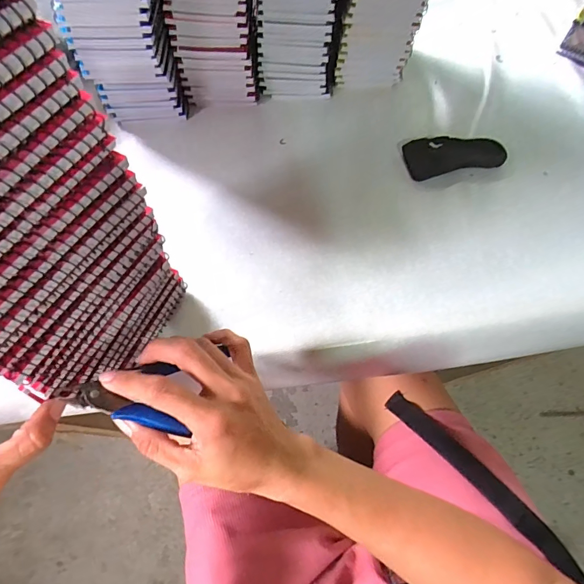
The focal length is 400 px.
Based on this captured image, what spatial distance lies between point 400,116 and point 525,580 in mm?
492

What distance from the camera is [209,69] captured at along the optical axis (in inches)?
18.80

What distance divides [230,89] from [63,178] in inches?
14.11

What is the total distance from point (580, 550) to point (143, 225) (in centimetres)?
128.3

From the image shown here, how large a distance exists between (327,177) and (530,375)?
1030mm

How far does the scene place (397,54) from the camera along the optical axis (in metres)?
0.49

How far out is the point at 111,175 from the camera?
0.22 meters

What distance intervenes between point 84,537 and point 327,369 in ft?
2.92

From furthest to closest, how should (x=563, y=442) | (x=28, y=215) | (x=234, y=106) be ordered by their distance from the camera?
(x=563, y=442) > (x=234, y=106) > (x=28, y=215)

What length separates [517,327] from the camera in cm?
39.6

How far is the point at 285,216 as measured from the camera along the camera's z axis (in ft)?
1.44

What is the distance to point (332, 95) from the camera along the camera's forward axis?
538 mm

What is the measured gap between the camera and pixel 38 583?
2.943ft

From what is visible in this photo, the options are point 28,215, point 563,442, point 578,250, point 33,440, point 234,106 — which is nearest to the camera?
point 28,215

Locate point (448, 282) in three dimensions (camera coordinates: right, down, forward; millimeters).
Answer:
(157, -10, 398)

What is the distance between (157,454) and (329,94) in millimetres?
480

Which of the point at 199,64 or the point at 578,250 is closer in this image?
the point at 578,250

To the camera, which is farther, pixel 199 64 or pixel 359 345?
pixel 199 64

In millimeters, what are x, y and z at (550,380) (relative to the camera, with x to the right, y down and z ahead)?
(752, 258, 1159)

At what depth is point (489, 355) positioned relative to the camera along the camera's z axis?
409mm

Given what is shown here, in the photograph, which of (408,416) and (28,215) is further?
(408,416)

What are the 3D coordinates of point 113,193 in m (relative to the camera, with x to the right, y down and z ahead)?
(-0.102, -0.056, 0.227)

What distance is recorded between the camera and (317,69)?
49.3cm
